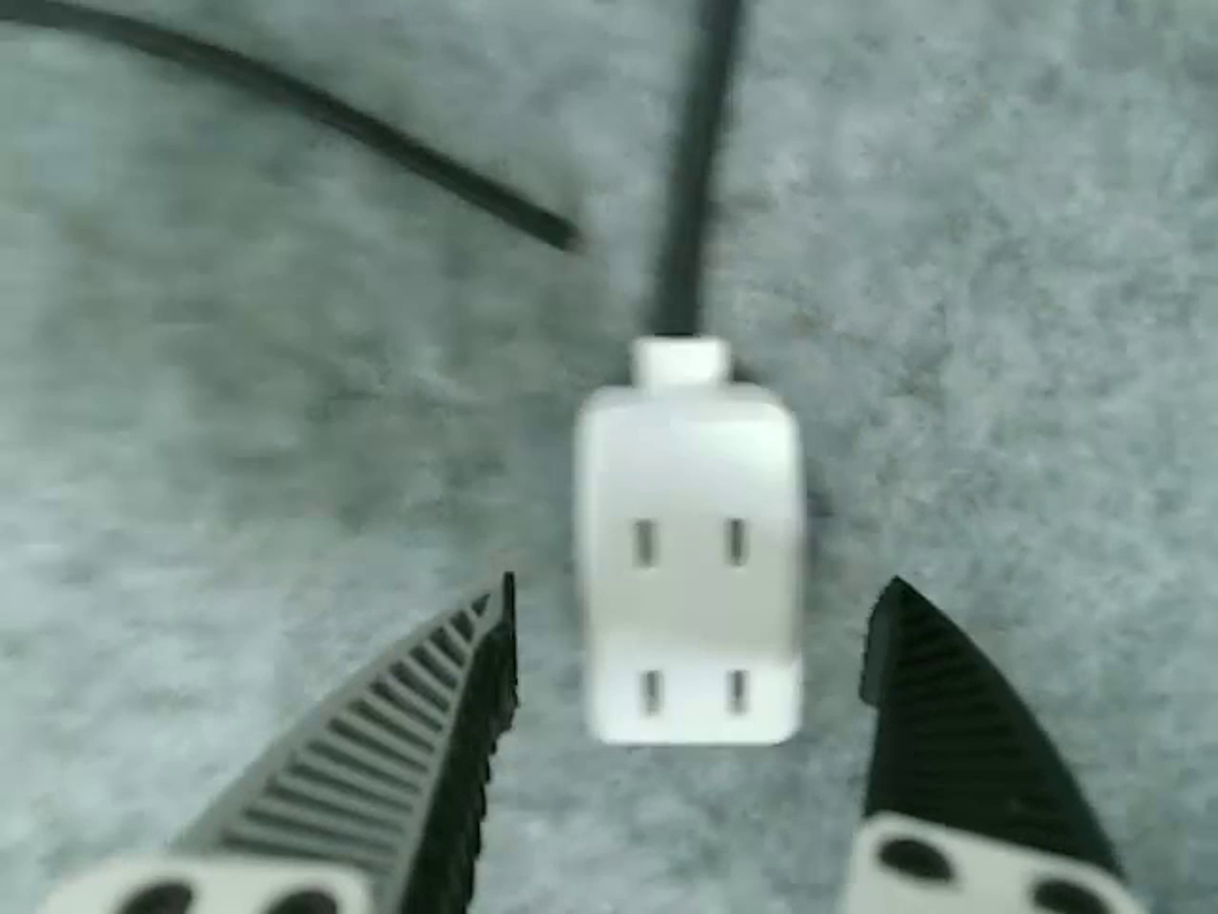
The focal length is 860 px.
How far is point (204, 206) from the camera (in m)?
0.136
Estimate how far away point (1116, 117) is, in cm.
12.2
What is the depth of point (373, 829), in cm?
8.1
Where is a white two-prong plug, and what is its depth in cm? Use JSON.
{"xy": [687, 456], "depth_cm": 12.2}
